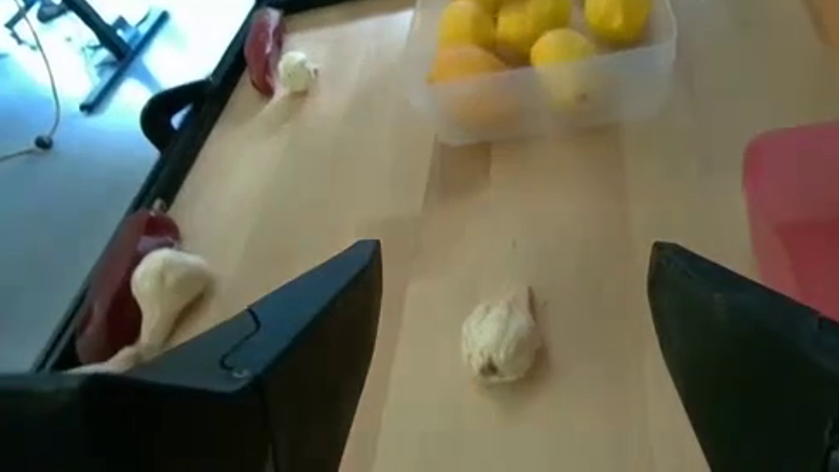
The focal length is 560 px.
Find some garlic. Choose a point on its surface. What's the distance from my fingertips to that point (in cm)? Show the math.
Where the fingertips would meet: at (521, 265), depth ≈ 11.0 cm
Garlic: at (502, 340), depth ≈ 27.3 cm
Forward = object depth − fingertip depth = 27.3 − 11.0 = 16.3 cm
Right of the fingertips ≈ 0.6 cm
Down from the fingertips ≈ 6.6 cm
Distance = √(forward² + right² + down²) = √(16.3² + 0.6² + 6.6²) = 17.6 cm
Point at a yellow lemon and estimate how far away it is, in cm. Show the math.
Position in the image: (467, 26)
Edge pixels: (440, 23), (493, 23)
Size in pixels = 493 − 440 = 53 px
True size ≈ 4.3 cm
Distance = focal length × true size ÷ size in pixels = 560 × 4.3 ÷ 53 = 45.4 cm
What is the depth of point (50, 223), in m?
2.077
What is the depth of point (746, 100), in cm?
37.2
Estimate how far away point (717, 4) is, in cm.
44.3
